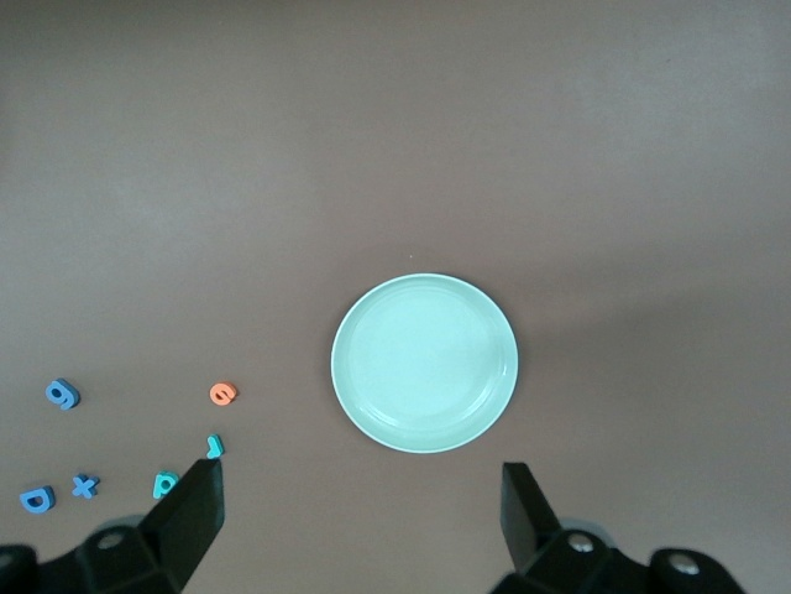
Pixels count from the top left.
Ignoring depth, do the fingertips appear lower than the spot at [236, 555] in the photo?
no
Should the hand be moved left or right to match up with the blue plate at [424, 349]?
right
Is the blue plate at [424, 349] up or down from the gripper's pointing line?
down
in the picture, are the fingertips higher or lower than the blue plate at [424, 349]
lower
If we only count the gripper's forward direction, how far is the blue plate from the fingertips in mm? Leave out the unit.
360
